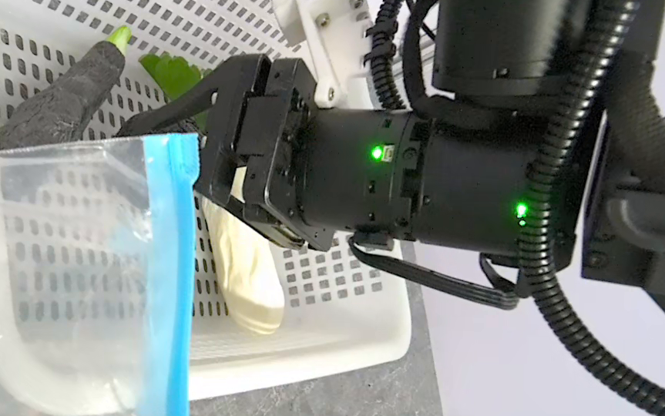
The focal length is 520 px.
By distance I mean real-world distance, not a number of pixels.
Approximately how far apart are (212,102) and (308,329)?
0.738ft

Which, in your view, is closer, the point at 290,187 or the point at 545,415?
the point at 290,187

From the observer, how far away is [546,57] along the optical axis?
210mm

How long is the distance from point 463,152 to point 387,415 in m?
0.436

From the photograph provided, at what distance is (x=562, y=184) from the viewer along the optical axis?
0.226 m

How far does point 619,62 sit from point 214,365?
187 mm

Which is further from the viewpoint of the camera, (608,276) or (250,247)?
(250,247)

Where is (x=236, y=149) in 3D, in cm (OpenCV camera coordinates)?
(-4.6, -2.5, 24.2)

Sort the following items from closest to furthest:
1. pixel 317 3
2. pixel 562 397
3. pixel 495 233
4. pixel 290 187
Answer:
pixel 495 233 → pixel 290 187 → pixel 317 3 → pixel 562 397

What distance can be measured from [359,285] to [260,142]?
0.233 m

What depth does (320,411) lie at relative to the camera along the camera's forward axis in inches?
19.19

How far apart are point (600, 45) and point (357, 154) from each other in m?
0.089

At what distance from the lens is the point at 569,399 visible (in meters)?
0.728

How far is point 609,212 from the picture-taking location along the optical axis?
0.208 m

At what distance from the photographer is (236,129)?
245 millimetres

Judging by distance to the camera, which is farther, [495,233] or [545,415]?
[545,415]

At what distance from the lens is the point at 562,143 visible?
0.217 metres

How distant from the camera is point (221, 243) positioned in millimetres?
378

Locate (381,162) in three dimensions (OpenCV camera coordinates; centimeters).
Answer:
(1.8, -1.7, 24.5)

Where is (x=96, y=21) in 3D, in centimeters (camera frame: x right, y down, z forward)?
(-15.9, -11.9, 33.9)

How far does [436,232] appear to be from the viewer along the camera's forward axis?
24.1cm

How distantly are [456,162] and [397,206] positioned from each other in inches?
1.07

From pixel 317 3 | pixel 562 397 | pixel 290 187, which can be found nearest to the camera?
pixel 290 187
